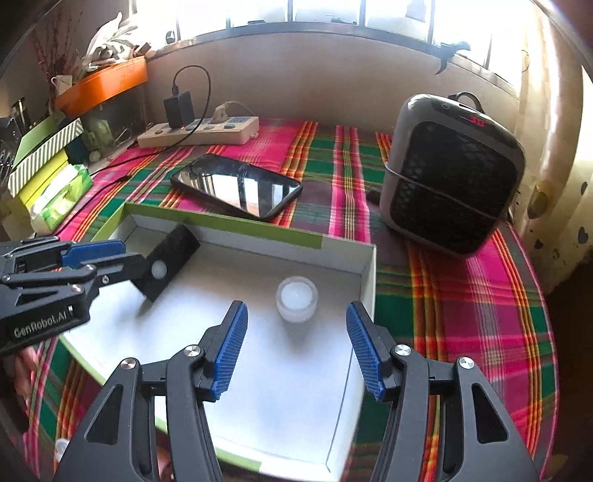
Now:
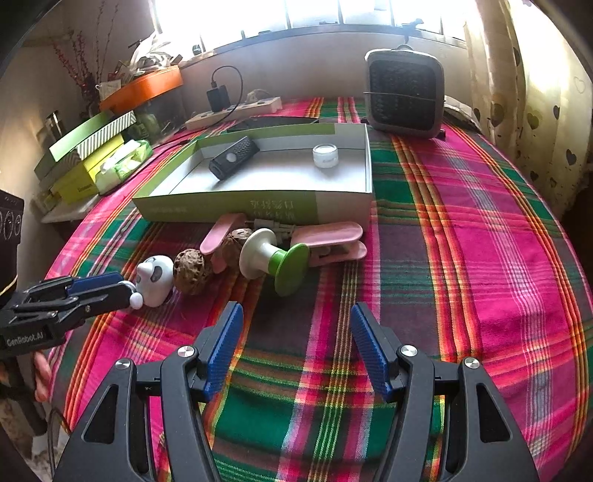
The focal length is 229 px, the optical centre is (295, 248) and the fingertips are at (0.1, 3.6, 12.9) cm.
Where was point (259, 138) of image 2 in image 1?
[203, 226]
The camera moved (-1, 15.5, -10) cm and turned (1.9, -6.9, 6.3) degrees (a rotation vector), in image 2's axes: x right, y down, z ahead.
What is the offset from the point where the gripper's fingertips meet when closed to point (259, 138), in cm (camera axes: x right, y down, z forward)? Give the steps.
Same point in image 1: (203, 226)
Lens distortion: too large to triangulate
Depth ≈ 27.5 cm
Right of the camera ≈ -4.7 cm
Down from the camera ≈ -14.5 cm
From the fingertips = (right, down, depth) − fingertips = (-4.7, -14.5, 27.5) − (0.1, 3.6, 12.9) = (-4.8, -18.1, 14.6) cm
Would the fingertips close on that exact spot? no
